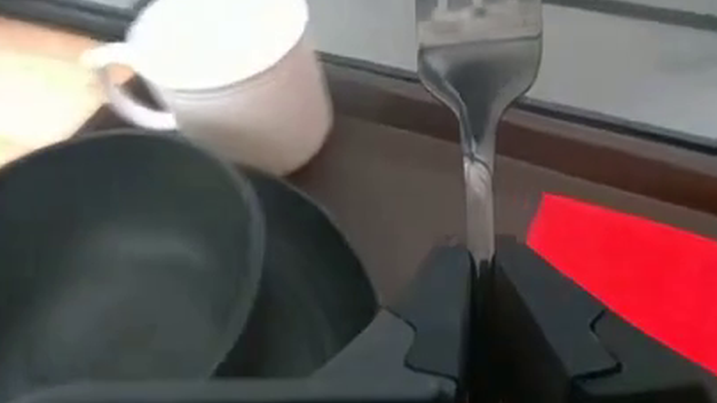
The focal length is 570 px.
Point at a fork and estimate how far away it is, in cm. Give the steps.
Pixel: (480, 38)
Opposite edges: (419, 63), (538, 63)
Size in the image = 538 − 419 = 119 px
Physical size ≈ 2.3 cm
Depth = focal length × physical size / size in the image = 570 × 2.3 / 119 = 11.0 cm
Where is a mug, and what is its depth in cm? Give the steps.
Pixel: (220, 54)
Opposite edges: (133, 24), (326, 95)
Size in the image = √((326 − 133)² + (95 − 24)²) = 206 px
Physical size ≈ 10.3 cm
Depth = focal length × physical size / size in the image = 570 × 10.3 / 206 = 28.5 cm
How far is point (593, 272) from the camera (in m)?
0.284
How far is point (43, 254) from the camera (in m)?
0.259
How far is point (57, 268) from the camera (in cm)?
26.3
